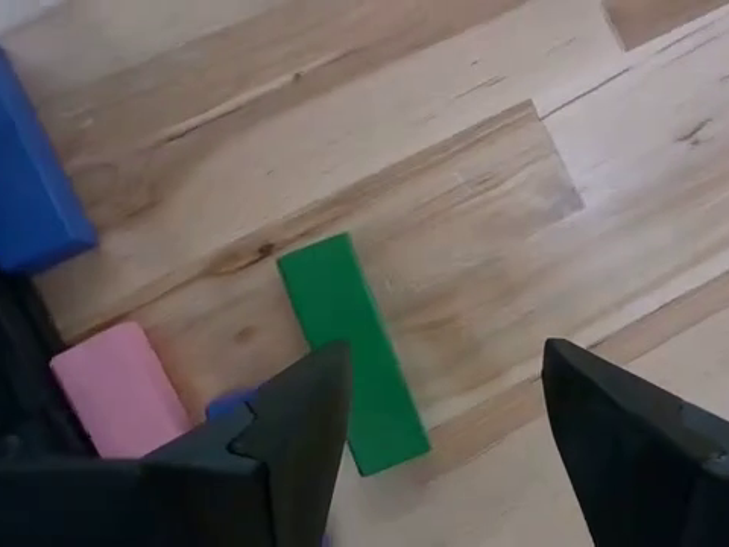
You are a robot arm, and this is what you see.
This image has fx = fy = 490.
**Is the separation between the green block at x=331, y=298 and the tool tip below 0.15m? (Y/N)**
Y

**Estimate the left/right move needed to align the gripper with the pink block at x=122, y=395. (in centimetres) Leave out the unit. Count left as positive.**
10.4

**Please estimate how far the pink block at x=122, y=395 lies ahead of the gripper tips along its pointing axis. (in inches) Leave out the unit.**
1.6

